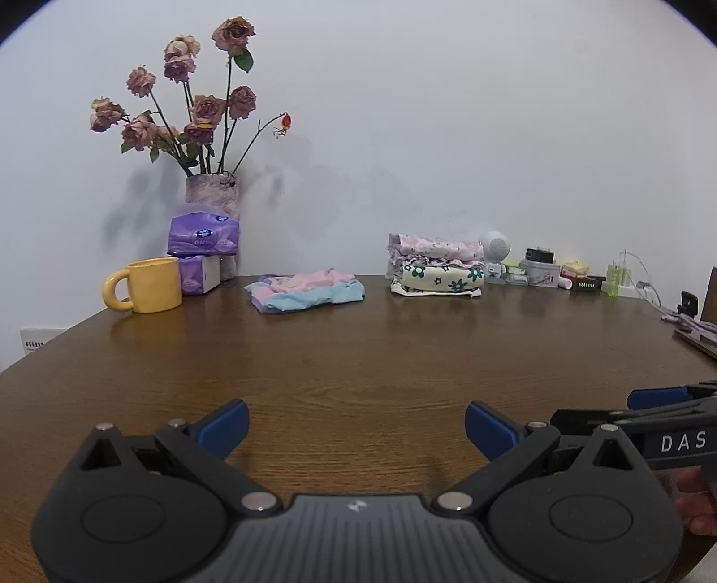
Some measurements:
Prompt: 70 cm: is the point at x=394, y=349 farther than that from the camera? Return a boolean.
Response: False

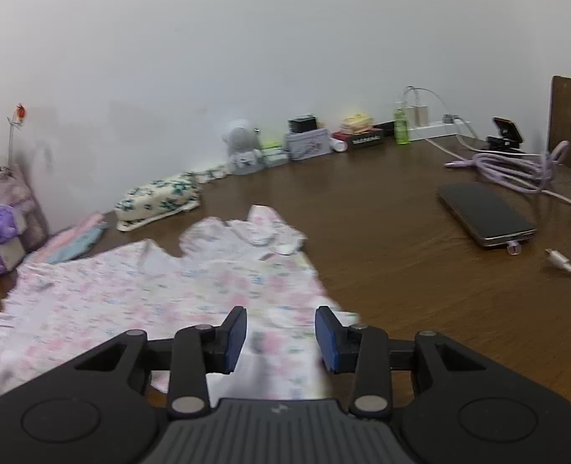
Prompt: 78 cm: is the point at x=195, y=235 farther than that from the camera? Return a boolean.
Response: False

